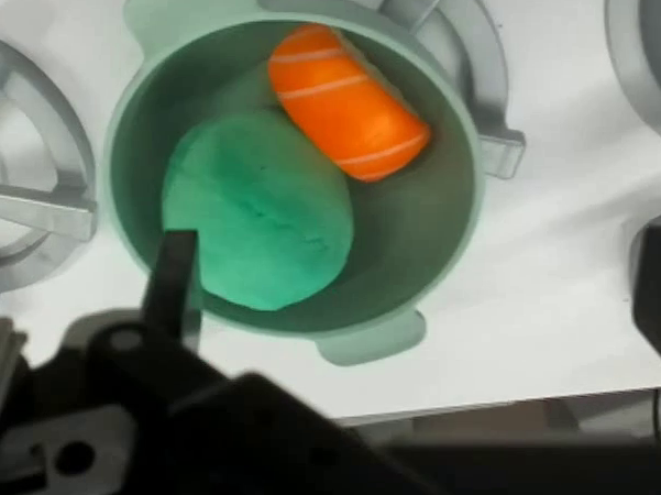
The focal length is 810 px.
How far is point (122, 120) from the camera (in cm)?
24.3
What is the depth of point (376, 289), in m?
0.280
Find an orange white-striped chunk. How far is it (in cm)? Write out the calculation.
Pixel: (351, 109)
Edges: (280, 42), (404, 166)
Size in the image = √((404 - 280)² + (166 - 42)²) = 175 px
Physical size ≈ 5.6 cm
Distance from the camera = focal length × physical size / size in the image = 810 × 5.6 / 175 = 25.9 cm
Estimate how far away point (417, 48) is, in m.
0.231
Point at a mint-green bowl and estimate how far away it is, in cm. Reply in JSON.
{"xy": [399, 240], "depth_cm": 28.2}
